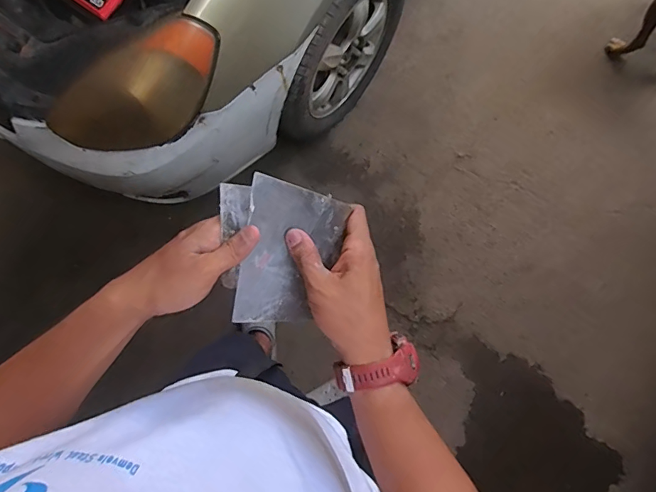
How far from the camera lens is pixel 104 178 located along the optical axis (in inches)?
45.91

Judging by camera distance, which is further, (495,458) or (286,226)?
(495,458)

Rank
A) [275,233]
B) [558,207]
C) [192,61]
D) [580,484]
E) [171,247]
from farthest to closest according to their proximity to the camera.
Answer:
[558,207]
[580,484]
[192,61]
[275,233]
[171,247]

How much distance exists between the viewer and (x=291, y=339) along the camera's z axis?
1.46 m

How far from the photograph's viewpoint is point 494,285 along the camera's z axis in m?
1.51

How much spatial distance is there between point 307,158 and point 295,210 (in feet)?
4.09

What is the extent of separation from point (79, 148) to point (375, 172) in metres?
0.92

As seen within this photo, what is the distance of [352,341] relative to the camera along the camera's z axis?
39.8 cm

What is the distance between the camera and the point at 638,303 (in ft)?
4.75

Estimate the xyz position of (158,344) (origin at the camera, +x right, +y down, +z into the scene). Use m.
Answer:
(-0.543, 0.315, 1.421)

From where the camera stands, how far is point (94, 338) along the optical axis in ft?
1.25

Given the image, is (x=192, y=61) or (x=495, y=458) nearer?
(x=192, y=61)

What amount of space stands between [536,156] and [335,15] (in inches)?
33.18

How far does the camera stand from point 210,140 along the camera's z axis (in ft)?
3.63

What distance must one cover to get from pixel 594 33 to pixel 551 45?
0.15 metres

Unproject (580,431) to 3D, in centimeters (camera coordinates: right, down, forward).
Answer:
(74.4, 55.1, 139.2)

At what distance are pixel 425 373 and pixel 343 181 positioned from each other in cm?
70.5

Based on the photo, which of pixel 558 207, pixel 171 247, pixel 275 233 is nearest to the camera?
pixel 171 247

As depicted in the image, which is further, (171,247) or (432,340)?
(432,340)

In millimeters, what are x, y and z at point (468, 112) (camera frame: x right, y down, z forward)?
(476, -457, 1582)

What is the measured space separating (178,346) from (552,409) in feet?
3.85

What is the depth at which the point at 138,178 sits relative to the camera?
1137mm

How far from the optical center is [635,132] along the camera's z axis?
1543 mm
